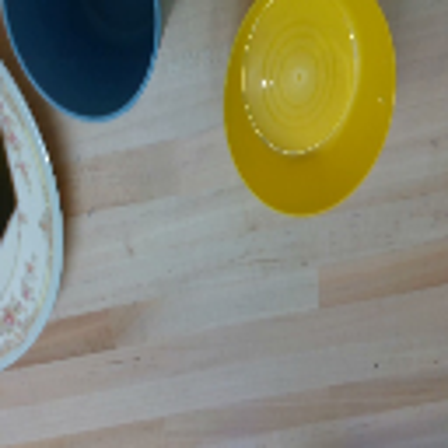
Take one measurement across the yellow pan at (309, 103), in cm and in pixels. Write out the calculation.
Physical span ≈ 11.8 cm
Edges: (225, 108), (393, 108)
Span in pixels = 393 − 225 = 168 px
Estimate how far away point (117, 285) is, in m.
0.387
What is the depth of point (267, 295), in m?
0.388
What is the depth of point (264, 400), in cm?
42.6
